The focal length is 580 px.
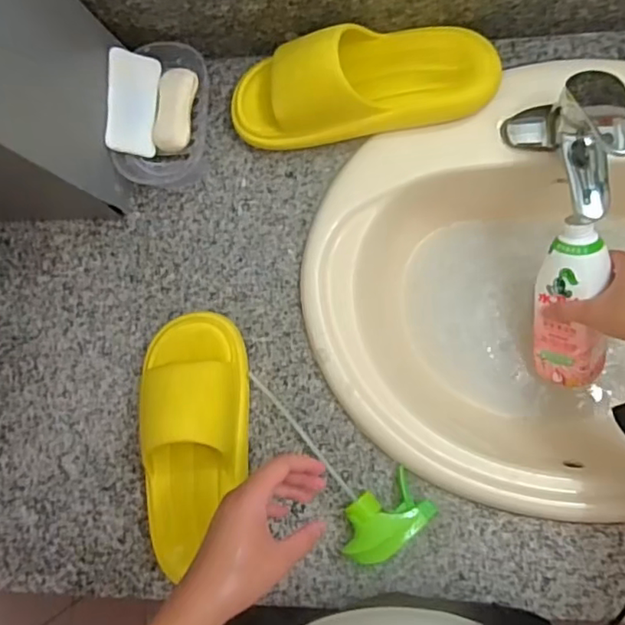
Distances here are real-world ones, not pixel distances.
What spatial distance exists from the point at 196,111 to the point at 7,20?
0.203 metres

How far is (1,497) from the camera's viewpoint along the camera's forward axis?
640 millimetres

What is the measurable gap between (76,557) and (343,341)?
36.5 cm

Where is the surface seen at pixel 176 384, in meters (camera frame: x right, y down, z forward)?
(-0.131, 0.069, 0.559)

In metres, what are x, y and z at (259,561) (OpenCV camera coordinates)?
(-0.038, 0.175, 0.411)

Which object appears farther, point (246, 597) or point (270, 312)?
point (270, 312)

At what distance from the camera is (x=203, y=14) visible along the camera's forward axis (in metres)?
0.589

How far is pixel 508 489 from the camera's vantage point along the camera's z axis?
55.7 centimetres

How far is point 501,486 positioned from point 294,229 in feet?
1.100

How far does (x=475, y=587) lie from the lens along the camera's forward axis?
1.852 ft

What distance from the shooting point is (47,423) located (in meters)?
0.644

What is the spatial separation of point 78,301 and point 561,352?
1.742 feet

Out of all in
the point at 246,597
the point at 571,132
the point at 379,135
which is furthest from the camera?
the point at 379,135

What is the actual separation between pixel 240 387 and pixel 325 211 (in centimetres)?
20.5

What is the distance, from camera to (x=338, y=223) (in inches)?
24.02

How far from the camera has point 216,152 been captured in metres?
0.656

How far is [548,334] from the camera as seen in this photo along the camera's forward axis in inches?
24.36

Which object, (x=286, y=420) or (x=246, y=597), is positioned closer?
(x=246, y=597)

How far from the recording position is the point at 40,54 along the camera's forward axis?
50.9cm

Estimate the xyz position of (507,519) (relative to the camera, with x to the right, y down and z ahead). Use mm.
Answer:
(191, 203, 569)

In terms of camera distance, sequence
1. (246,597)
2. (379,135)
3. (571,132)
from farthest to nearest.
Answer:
(379,135) → (571,132) → (246,597)

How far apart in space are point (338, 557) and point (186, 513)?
15.9 centimetres

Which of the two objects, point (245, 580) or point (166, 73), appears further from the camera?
point (166, 73)
